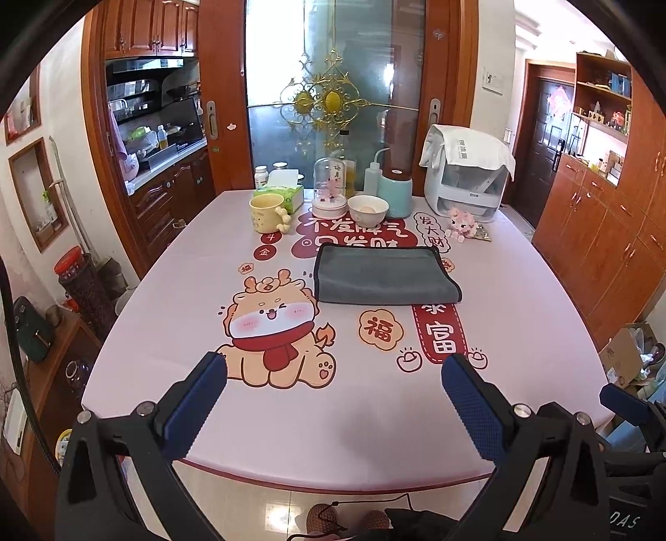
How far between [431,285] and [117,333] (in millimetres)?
683

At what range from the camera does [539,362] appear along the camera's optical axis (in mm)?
367

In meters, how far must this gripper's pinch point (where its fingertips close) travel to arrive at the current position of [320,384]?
0.262

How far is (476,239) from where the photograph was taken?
2.224 feet

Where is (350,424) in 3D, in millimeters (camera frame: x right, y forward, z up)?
(27, 317, -199)

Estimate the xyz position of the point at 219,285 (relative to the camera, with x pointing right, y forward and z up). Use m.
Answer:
(-0.240, 0.516, -0.007)

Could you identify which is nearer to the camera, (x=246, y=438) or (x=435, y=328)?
(x=246, y=438)

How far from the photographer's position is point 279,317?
457mm

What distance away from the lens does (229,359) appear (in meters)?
0.388

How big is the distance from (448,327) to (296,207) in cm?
55.4

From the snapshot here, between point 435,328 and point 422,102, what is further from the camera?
point 422,102

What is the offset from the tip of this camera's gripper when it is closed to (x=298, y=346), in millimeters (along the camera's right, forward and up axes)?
(-54, 283, -72)

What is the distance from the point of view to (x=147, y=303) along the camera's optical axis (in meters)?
0.469

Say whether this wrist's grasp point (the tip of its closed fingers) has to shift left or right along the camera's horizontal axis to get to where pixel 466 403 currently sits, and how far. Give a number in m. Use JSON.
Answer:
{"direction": "right", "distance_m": 0.053}

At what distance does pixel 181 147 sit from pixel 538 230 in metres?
3.218

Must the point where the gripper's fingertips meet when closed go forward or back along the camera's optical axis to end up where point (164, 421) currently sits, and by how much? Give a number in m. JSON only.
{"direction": "back", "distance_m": 0.073}

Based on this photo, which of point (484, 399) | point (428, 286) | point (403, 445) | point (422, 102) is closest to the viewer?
point (484, 399)

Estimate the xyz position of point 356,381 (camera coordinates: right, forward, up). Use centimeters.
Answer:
(3.9, 36.8, -15.1)

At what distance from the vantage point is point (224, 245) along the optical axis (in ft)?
2.055

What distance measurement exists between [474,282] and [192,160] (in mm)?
2082

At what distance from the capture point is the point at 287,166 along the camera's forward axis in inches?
34.30

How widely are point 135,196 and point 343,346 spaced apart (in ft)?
4.923

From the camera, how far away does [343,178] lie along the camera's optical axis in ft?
2.336

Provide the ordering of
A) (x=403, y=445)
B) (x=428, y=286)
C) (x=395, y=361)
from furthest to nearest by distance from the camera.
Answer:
(x=428, y=286) > (x=395, y=361) > (x=403, y=445)

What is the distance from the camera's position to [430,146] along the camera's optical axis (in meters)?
0.717

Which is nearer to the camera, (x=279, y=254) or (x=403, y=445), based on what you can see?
(x=403, y=445)

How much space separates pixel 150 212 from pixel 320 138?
3.972ft
